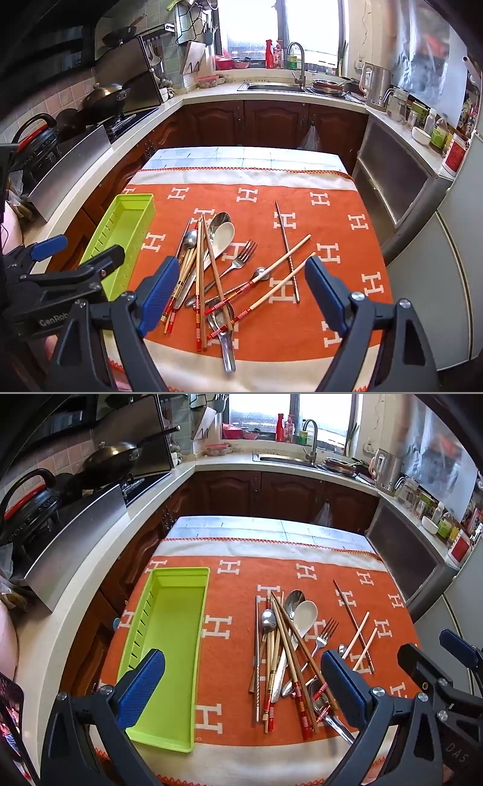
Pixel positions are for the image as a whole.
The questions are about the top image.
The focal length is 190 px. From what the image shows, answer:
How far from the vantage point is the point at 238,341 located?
21.7cm

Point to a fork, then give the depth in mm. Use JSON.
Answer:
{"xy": [242, 257], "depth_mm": 320}

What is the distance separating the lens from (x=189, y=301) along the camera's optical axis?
0.261 metres

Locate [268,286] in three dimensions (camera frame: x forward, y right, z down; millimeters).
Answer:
(281, 44, 127)

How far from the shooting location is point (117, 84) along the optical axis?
54.7 cm

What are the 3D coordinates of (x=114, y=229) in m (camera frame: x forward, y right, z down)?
(0.367, -0.309, 0.053)

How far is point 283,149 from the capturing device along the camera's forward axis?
0.589m

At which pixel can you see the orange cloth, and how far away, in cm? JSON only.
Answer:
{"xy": [332, 211], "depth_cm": 38.5}

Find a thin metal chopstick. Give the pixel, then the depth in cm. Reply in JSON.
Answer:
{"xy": [287, 249], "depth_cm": 32.4}

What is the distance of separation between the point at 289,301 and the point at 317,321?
0.060 m

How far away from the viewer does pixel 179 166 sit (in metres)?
0.544

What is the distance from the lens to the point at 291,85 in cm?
112.0

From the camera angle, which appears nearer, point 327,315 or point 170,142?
point 327,315

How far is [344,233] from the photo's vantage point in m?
0.341

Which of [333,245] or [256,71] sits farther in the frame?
[256,71]

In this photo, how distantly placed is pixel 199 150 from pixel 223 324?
1.770 ft

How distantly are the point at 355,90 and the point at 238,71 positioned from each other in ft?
3.006

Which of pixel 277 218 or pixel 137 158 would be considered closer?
pixel 277 218

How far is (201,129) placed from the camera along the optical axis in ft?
3.380

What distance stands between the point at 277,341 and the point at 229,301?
10.0 centimetres
